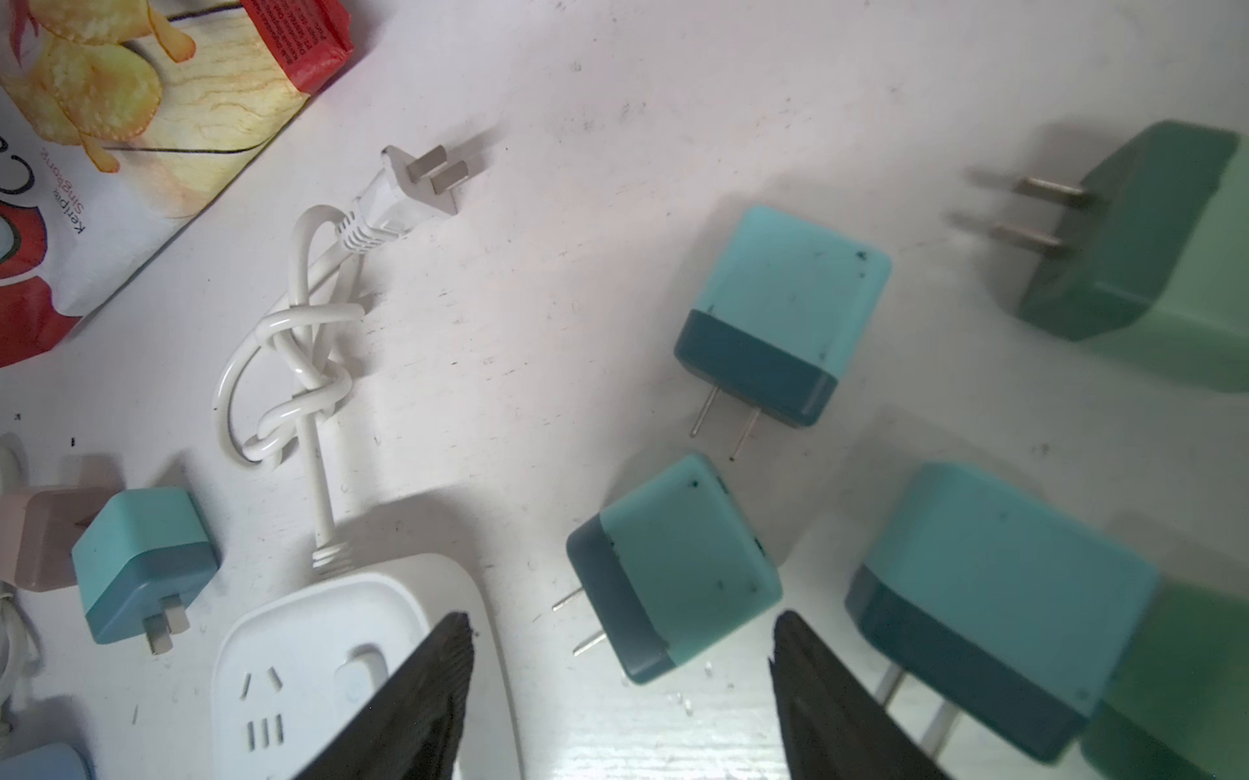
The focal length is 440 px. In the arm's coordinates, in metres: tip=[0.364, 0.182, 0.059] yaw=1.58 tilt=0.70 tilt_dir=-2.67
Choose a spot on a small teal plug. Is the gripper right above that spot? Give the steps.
Small teal plug: pixel (142, 560)
Spot straight below the gripper: (646, 600)
Error right in the picture: about -0.208 m
Error up in the picture: about -0.003 m
Picture right, in the arm's axes = (cos(yaw), sin(yaw)) = (cos(1.58), sin(1.58)) = (-0.009, 1.000)
Picture up, in the arm's axes = (-sin(yaw), cos(yaw)) = (-1.000, -0.009)
Move = error right * picture right + error up * picture up = -0.208 * (-0.009, 1.000) + (-0.003) * (-1.000, -0.009) = (0.005, -0.208) m
New position = tip + move = (0.364, 0.182) + (0.005, -0.208) = (0.369, -0.026) m
Length of the move = sqrt(0.005^2 + (-0.208)^2) = 0.208 m
Lined up (within 0.02 m)? 0.208 >= 0.02, so no
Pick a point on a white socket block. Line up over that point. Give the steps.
White socket block: pixel (351, 662)
Spot straight below the gripper: (646, 600)
Error right in the picture: about -0.087 m
Error up in the picture: about -0.021 m
Picture right, in the arm's axes = (cos(yaw), sin(yaw)) = (cos(1.58), sin(1.58)) = (-0.009, 1.000)
Picture up, in the arm's axes = (-sin(yaw), cos(yaw)) = (-1.000, -0.009)
Move = error right * picture right + error up * picture up = -0.087 * (-0.009, 1.000) + (-0.021) * (-1.000, -0.009) = (0.022, -0.087) m
New position = tip + move = (0.364, 0.182) + (0.022, -0.087) = (0.386, 0.095) m
Length of the move = sqrt(0.022^2 + (-0.087)^2) = 0.090 m
Lined up to begin with (within 0.02 m)? 0.090 >= 0.02, so no
